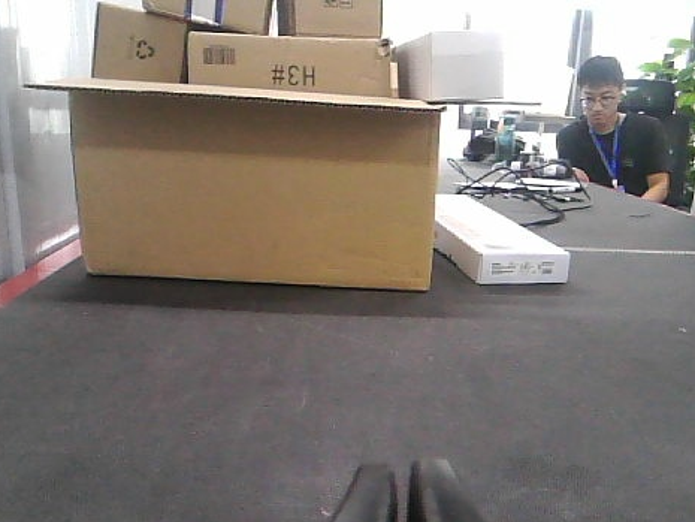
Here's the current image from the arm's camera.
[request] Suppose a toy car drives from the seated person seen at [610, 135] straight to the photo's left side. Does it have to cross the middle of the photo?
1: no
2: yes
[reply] 2
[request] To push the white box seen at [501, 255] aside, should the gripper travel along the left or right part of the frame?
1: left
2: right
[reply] 2
